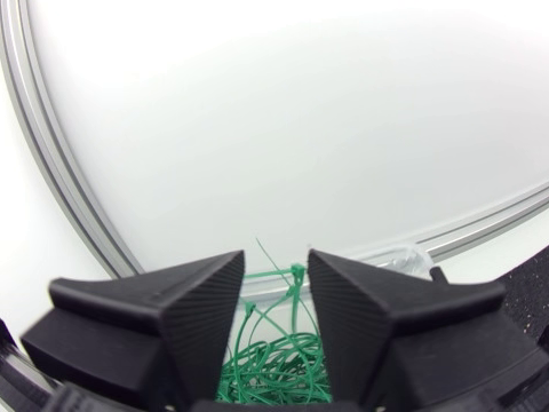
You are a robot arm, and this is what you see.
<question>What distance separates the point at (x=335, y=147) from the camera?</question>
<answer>296 millimeters</answer>
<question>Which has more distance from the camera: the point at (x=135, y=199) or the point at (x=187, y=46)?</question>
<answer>The point at (x=135, y=199)</answer>
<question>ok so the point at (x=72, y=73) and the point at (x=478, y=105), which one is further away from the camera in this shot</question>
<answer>The point at (x=478, y=105)</answer>
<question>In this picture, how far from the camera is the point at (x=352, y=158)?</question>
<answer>305 millimeters</answer>
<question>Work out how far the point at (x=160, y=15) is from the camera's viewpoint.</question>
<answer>197 millimeters</answer>
